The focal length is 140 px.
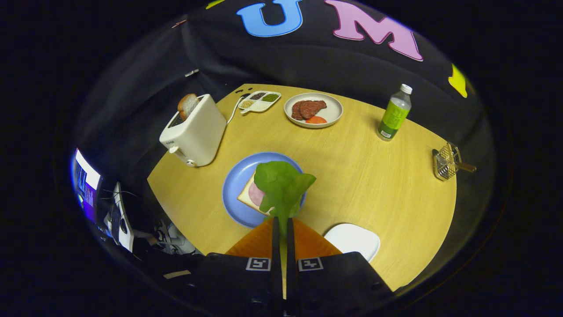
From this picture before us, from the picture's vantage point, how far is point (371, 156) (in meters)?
0.345

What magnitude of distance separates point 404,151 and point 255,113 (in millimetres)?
553

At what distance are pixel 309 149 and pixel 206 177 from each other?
1.044ft

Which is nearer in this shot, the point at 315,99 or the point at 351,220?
the point at 351,220

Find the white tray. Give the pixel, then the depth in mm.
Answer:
[353, 240], 239 mm

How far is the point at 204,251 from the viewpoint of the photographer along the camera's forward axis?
0.266 m

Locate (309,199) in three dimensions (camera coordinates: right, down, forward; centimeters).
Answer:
(5.6, 9.1, 31.5)

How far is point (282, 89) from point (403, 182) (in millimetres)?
672

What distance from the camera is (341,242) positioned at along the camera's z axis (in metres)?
0.242

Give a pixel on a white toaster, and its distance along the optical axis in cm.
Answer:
(193, 131), 31.1 cm

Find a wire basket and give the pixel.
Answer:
(446, 162)

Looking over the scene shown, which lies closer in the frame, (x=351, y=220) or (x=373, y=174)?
(x=351, y=220)

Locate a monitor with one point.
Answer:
[85,185]

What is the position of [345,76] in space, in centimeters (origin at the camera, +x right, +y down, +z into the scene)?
(25.6, -42.6, 46.6)

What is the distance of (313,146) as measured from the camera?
0.394 m

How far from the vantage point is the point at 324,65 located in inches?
17.98

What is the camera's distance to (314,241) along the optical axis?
97mm

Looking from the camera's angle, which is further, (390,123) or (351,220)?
(390,123)

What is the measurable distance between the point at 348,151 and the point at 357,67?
1.378 ft

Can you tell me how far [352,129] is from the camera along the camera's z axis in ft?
1.338

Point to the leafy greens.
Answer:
[281,185]

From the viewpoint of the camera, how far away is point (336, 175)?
335 millimetres

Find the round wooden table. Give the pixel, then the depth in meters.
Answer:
(365,176), 0.319 meters
